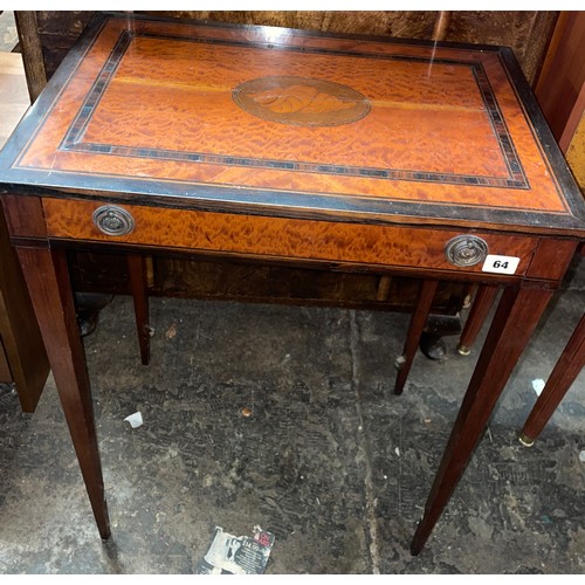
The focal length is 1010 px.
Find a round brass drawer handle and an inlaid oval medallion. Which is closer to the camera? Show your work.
Round brass drawer handle: at (466, 250), depth ≈ 100.0 cm
Inlaid oval medallion: at (301, 101), depth ≈ 113.7 cm
Compare the depths: 100.0 < 113.7
Closer: round brass drawer handle
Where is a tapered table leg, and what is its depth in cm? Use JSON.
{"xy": [66, 363], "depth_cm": 111.9}
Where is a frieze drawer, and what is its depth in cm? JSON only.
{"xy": [282, 238], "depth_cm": 100.6}
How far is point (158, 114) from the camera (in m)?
1.088
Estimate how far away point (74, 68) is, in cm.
114.9
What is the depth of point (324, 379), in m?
1.571
